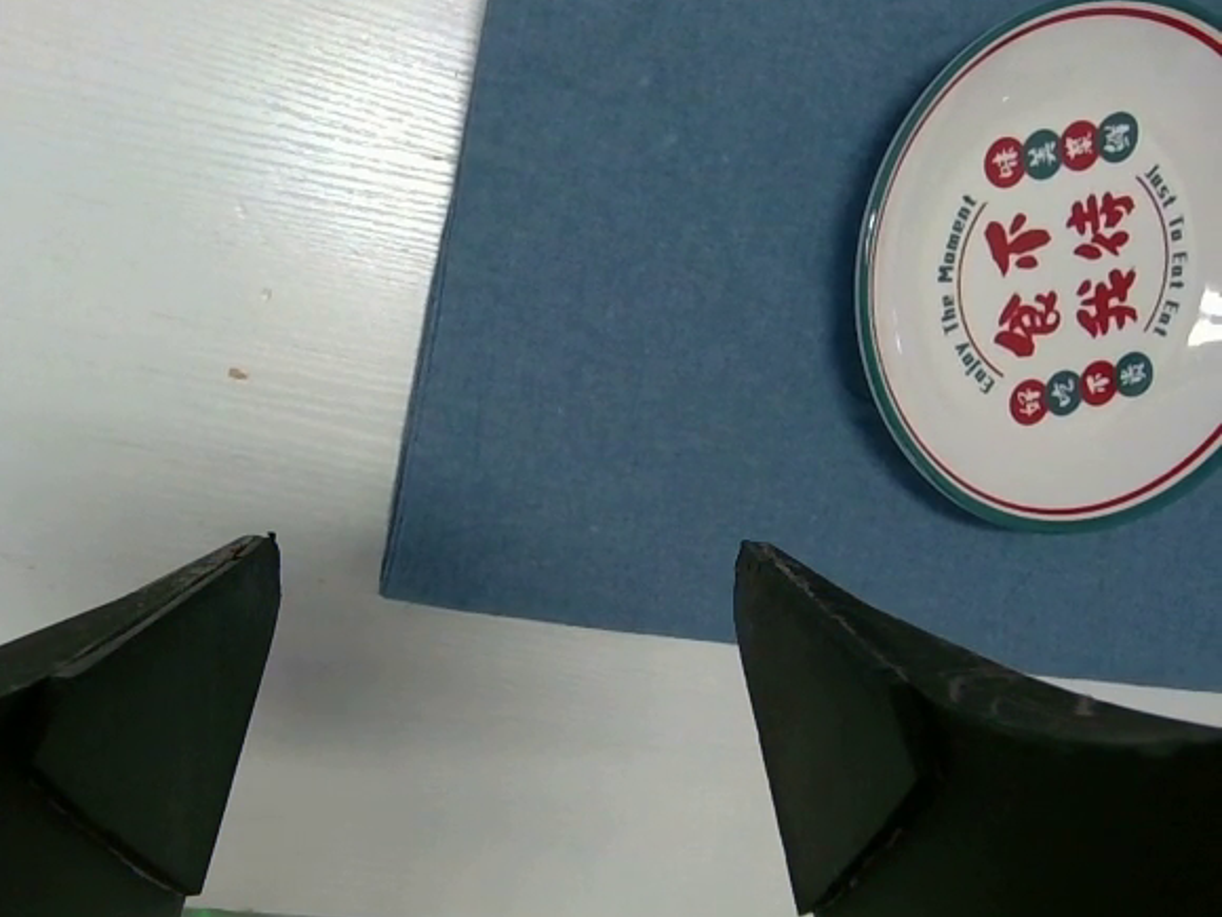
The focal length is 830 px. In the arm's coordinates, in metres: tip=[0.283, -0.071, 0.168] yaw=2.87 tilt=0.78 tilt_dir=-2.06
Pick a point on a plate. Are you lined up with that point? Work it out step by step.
Plate: at (1041, 268)
Going straight down, the gripper lands at: (432, 457)
Offset right in the image ≈ 0.240 m
Offset up in the image ≈ 0.071 m
Image right, in the arm's axes = (cos(yaw), sin(yaw)) = (cos(2.87), sin(2.87)) = (-0.963, 0.268)
Image up, in the arm's axes = (-sin(yaw), cos(yaw)) = (-0.268, -0.963)
Move = offset right × image right + offset up × image up = 0.240 × (-0.963, 0.268) + 0.071 × (-0.268, -0.963) = (-0.250, -0.004) m
Goal = tip + move = (0.283, -0.071) + (-0.250, -0.004) = (0.033, -0.075) m
Length of the move = √((-0.250)² + (-0.004)²) = 0.250 m
Lined up (within 0.02 m)? 0.250 ≥ 0.02, so no
